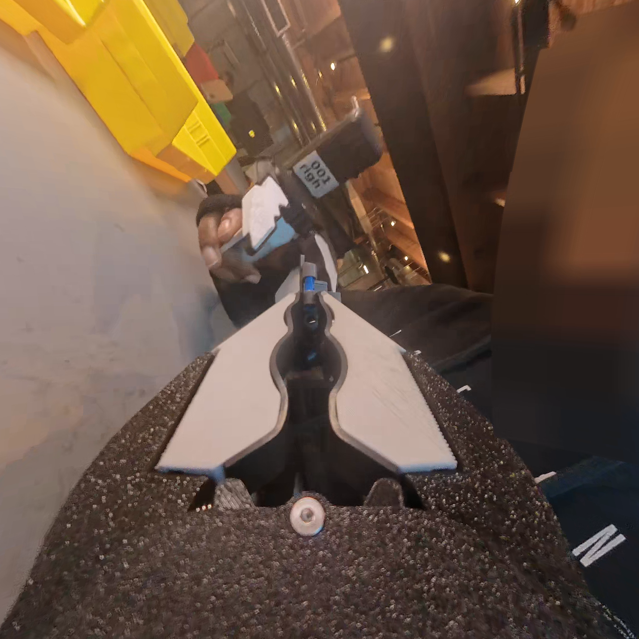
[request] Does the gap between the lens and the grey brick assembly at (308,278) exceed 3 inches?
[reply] Yes
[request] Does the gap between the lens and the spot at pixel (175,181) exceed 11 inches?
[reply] Yes
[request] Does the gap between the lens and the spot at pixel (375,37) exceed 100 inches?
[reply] Yes
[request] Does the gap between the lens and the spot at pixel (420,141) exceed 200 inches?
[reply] No
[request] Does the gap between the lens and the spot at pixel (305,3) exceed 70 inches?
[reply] Yes
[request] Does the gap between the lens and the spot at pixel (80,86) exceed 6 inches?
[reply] Yes
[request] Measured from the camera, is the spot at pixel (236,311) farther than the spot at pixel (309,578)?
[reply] Yes
